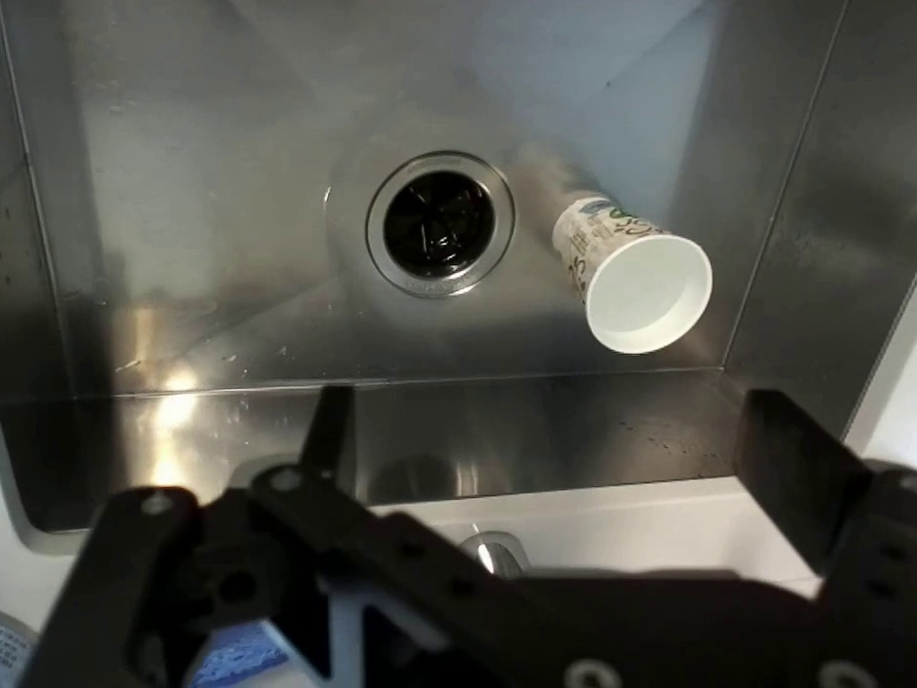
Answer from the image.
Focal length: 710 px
gripper aperture needed for the patterned paper cup at (611,244)? Round it.

8 cm

Estimate depth: the steel sink at (221,180). Round it.

50 cm

distance the steel sink at (221,180) and the drain at (440,225)
Round it.

17 cm

